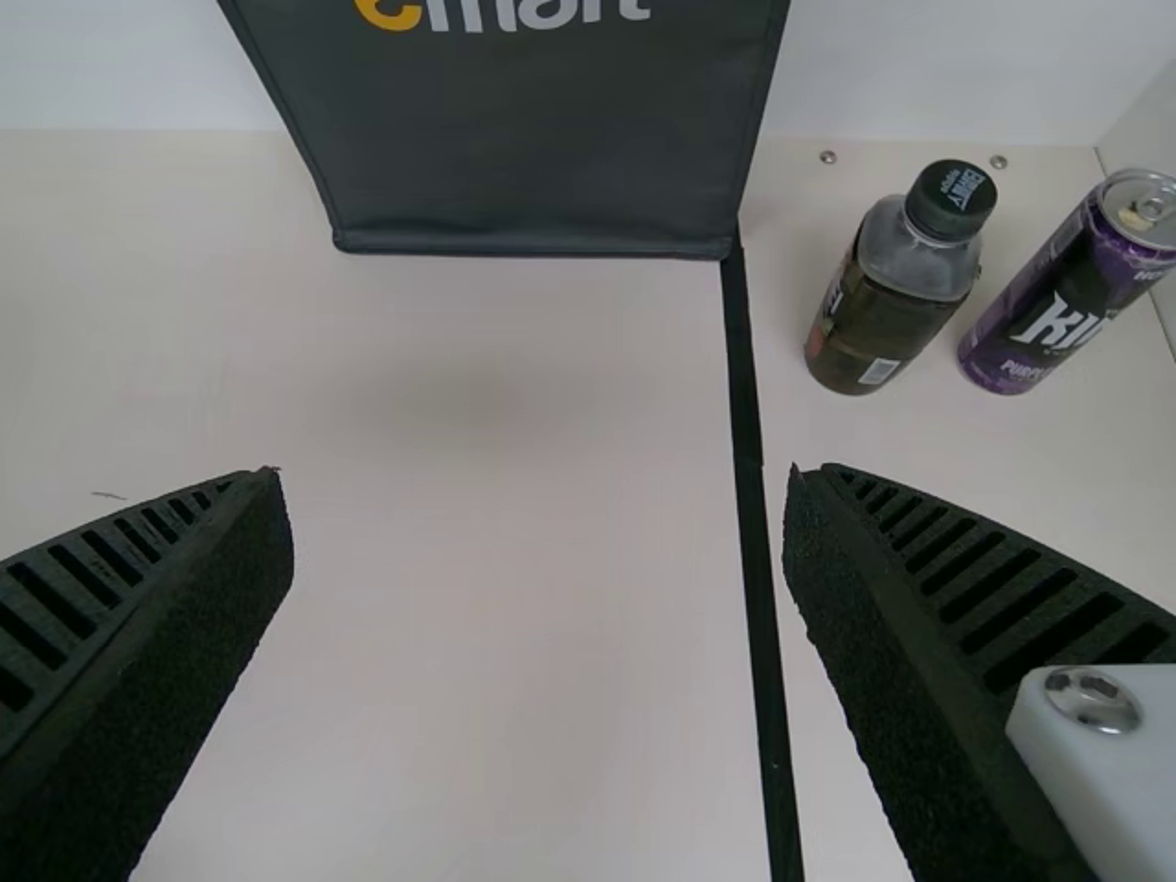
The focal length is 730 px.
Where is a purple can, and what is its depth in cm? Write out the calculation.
Pixel: (1075, 283)
Edges: (1040, 246), (1112, 318)
Apparent span = sqrt((1112 - 1040)^2 + (318 - 246)^2) = 102 px
Actual span: about 5.6 cm
Depth = focal length * actual span / apparent span = 730 * 5.6 / 102 = 40.1 cm
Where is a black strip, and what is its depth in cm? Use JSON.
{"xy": [750, 460], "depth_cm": 47.4}
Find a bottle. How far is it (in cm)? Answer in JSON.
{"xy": [895, 280], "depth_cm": 38.6}
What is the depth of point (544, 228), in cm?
52.4
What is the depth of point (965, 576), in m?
0.082
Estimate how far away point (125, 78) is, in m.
0.551
